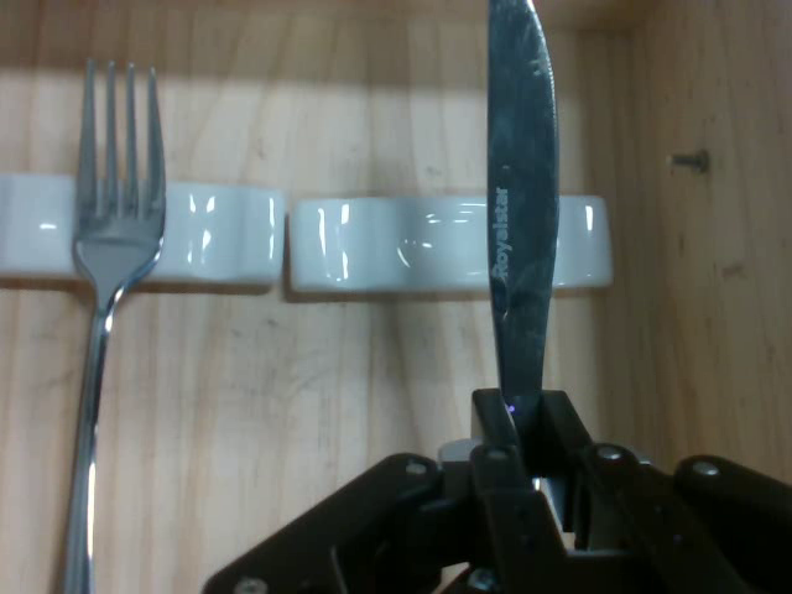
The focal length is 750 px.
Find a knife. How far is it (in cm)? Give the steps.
Location: (520, 210)
Opposite edges: (488, 221), (557, 221)
Size in the image = 557 − 488 = 69 px
Physical size ≈ 1.6 cm
Distance from the camera = focal length × physical size ÷ size in the image = 750 × 1.6 ÷ 69 = 17.4 cm
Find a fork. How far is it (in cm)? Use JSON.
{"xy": [109, 248], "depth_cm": 23.8}
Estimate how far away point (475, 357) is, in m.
0.264
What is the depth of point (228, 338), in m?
0.253
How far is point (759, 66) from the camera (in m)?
0.216
